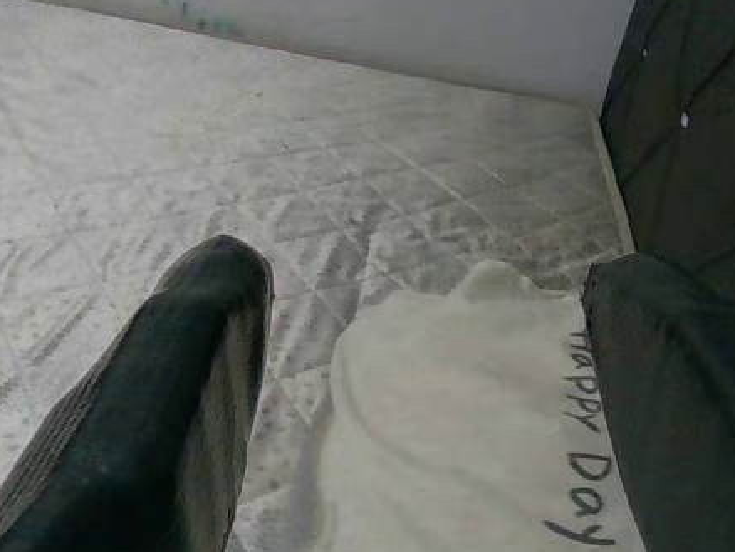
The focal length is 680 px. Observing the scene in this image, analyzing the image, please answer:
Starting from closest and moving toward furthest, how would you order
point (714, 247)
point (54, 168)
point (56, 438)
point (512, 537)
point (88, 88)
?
point (56, 438), point (512, 537), point (714, 247), point (54, 168), point (88, 88)

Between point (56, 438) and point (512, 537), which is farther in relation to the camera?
point (512, 537)

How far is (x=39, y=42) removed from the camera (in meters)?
1.15

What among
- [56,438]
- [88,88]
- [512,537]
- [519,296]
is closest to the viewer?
[56,438]

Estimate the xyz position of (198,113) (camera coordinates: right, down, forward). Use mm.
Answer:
(-253, -244, 1014)

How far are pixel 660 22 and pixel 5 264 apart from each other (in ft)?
2.91

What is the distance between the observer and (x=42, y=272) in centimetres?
68.7

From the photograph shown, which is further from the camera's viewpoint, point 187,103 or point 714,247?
point 187,103

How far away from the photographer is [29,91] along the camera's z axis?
100.3 centimetres

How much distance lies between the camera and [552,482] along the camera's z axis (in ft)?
1.16

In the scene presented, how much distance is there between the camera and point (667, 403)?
0.08 m

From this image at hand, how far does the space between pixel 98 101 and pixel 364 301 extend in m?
0.56

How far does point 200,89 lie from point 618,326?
1.07m

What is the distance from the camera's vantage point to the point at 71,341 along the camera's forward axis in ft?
2.04

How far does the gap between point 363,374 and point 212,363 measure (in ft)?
1.25

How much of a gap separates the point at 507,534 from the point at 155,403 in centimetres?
30.2

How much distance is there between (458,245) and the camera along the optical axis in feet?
2.69

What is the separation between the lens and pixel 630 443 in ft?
0.30

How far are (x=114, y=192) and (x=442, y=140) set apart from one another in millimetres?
487

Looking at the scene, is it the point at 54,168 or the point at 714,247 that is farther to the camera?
the point at 54,168

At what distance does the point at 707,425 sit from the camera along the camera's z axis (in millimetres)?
69

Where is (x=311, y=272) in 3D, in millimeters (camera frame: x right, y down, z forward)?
(-61, -4, 744)

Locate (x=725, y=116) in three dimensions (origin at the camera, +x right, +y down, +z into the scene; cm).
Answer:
(35.7, -15.9, 66.8)
